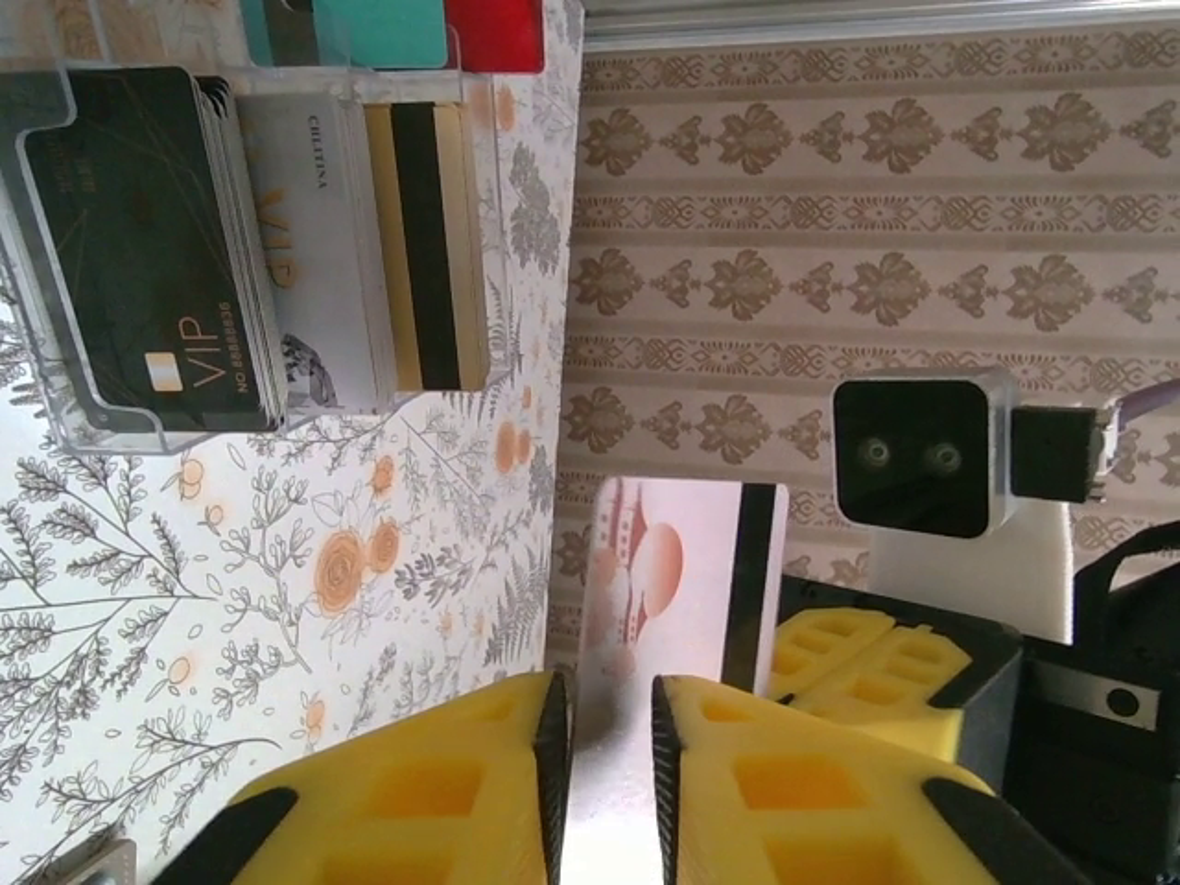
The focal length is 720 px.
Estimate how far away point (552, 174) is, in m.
0.60
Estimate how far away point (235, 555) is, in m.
0.27
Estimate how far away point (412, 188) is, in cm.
21.3
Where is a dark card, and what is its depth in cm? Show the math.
Pixel: (120, 176)
Edge pixels: (98, 70), (183, 430)
Apparent span = √((183 - 98)² + (430 - 70)²) = 370 px
Actual span ≈ 9.1 cm
Distance = focal length · actual span / apparent span = 720 · 9.1 / 370 = 17.7 cm
